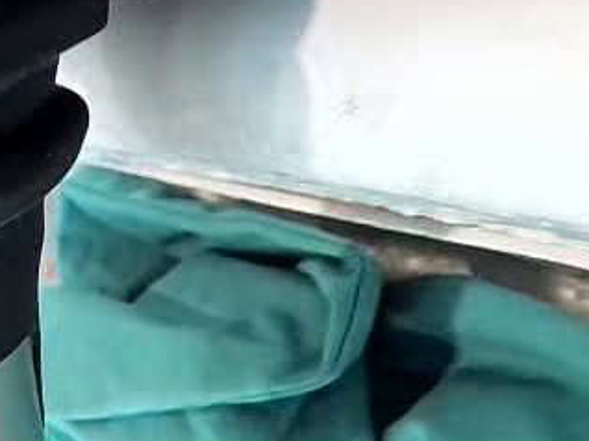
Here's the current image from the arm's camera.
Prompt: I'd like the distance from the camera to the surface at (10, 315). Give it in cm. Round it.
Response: 6 centimeters.

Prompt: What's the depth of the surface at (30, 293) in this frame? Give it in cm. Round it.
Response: 7 centimeters.

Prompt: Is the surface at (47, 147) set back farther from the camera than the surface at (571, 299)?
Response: Nope.

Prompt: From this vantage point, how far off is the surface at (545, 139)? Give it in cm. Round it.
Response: 6 centimeters.

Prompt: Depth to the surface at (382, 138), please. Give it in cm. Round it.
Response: 7 centimeters.

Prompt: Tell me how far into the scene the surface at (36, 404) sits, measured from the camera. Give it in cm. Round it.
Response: 7 centimeters.

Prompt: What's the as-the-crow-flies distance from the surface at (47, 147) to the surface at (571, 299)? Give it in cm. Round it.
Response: 13 centimeters.

